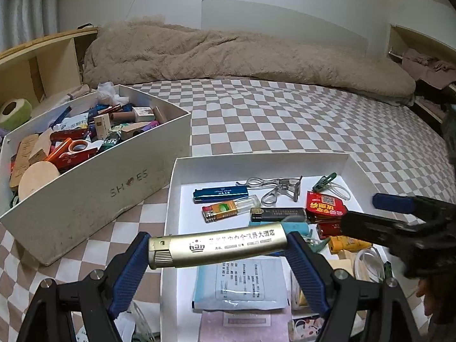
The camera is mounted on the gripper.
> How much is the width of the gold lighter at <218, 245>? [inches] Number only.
0.7
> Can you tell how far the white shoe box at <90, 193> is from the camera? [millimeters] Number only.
205
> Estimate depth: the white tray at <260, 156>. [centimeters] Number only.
29.9
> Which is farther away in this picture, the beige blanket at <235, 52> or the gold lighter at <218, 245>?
beige blanket
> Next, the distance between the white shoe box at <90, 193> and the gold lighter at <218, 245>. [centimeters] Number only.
18.8
